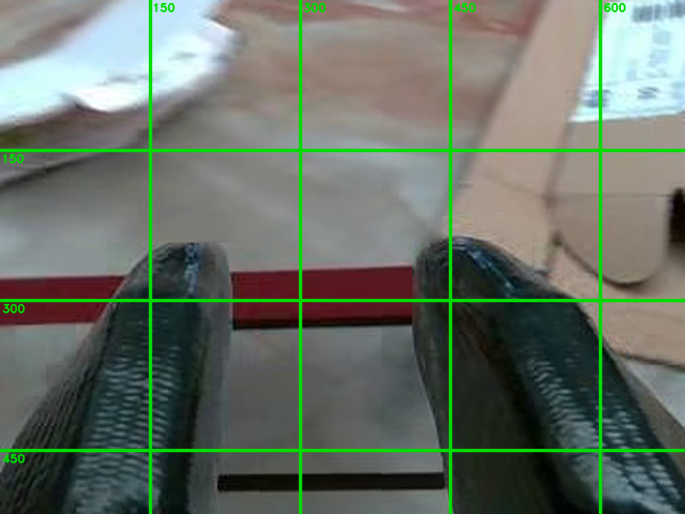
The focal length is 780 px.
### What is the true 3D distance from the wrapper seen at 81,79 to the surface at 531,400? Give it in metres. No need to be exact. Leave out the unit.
0.22

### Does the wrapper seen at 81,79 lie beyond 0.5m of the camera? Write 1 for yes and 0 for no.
0

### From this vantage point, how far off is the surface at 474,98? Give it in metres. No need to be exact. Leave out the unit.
0.28

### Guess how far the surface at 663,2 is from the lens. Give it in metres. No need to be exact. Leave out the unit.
0.31

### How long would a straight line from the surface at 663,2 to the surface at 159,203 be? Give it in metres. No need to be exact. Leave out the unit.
0.21

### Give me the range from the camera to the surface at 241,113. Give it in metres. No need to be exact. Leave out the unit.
0.27

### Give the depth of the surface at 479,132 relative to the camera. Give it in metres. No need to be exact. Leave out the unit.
0.26

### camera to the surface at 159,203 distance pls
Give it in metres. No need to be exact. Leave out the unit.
0.24

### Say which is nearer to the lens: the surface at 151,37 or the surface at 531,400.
surface at 531,400

